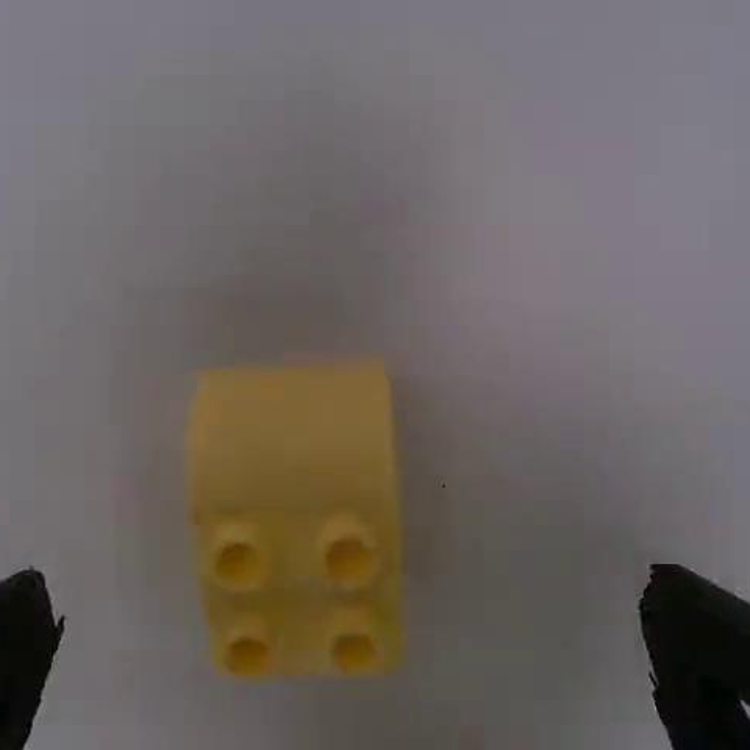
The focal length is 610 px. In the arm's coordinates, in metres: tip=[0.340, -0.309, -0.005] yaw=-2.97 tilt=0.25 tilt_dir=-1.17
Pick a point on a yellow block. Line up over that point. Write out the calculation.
Yellow block: at (300, 525)
Spot straight below the gripper: (350, 602)
Error right in the picture ≈ -0.007 m
Error up in the picture ≈ 0.014 m
Picture right, in the arm's axes = (cos(yaw), sin(yaw)) = (cos(-2.97), sin(-2.97)) = (-0.985, -0.171)
Picture up, in the arm's axes = (-sin(yaw), cos(yaw)) = (0.171, -0.985)
Move = error right × picture right + error up × picture up = -0.007 × (-0.985, -0.171) + 0.014 × (0.171, -0.985) = (0.009, -0.013) m
Target = tip + move = (0.340, -0.309) + (0.009, -0.013) = (0.349, -0.322) m
Length of the move = √(0.009² + (-0.013)²) = 0.016 m
Lined up already (within 0.02 m)? 0.016 < 0.02, so yes
